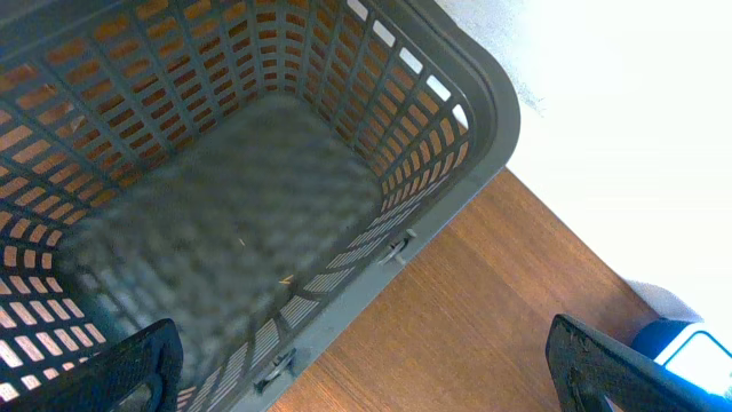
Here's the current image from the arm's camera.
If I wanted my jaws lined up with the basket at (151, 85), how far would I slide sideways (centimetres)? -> Left 21 cm
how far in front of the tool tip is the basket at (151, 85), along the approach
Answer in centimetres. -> ~29 cm
